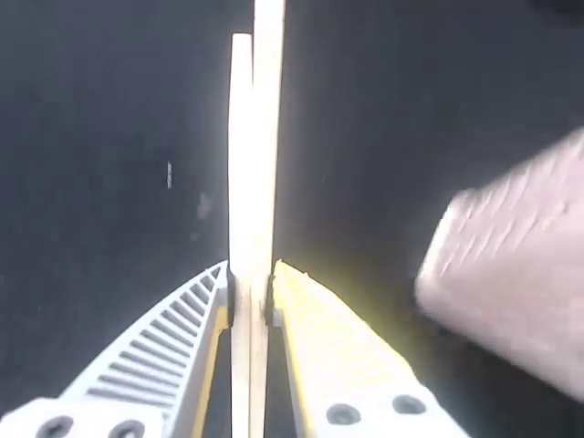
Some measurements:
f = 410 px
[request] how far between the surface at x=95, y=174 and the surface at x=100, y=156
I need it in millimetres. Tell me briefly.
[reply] approx 14 mm
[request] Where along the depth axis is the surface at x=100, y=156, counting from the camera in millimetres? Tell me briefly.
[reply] Looks like 285 mm.
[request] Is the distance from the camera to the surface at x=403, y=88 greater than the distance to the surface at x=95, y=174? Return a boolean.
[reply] true
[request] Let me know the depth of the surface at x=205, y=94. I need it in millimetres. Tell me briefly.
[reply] 309 mm.
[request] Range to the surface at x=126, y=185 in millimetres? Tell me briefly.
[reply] Roughly 280 mm.
